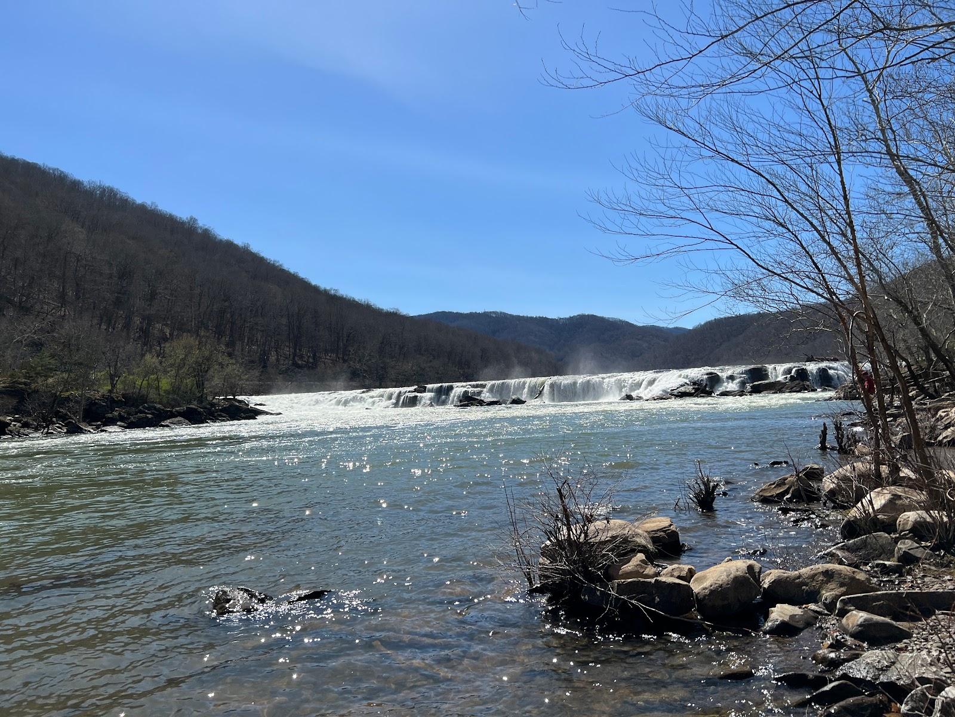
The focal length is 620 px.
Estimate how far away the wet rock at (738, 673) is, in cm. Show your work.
Opposite edges: (719, 673), (754, 673)
Actual span ≈ 23.4 cm
Span in pixels = 754 − 719 = 35 px
Depth = focal length × actual span ÷ span in pixels = 620 × 23.4 ÷ 35 = 414.5 cm
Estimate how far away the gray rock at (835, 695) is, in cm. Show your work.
Opposite edges: (806, 701), (856, 685)
Actual span ≈ 30.5 cm
Span in pixels = √((856 − 806)² + (701 − 685)²) = 52 px
Depth = focal length × actual span ÷ span in pixels = 620 × 30.5 ÷ 52 = 363.7 cm
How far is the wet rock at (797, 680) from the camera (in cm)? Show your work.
Opposite edges: (774, 677), (829, 682)
Actual span ≈ 34.9 cm
Span in pixels = √((829 − 774)² + (682 − 677)²) = 55 px
Depth = focal length × actual span ÷ span in pixels = 620 × 34.9 ÷ 55 = 393.4 cm
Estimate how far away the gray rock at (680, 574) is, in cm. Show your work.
Opposite edges: (663, 568), (694, 575)
Actual span ≈ 28.4 cm
Span in pixels = √((694 − 663)² + (575 − 568)²) = 32 px
Depth = focal length × actual span ÷ span in pixels = 620 × 28.4 ÷ 32 = 550.2 cm
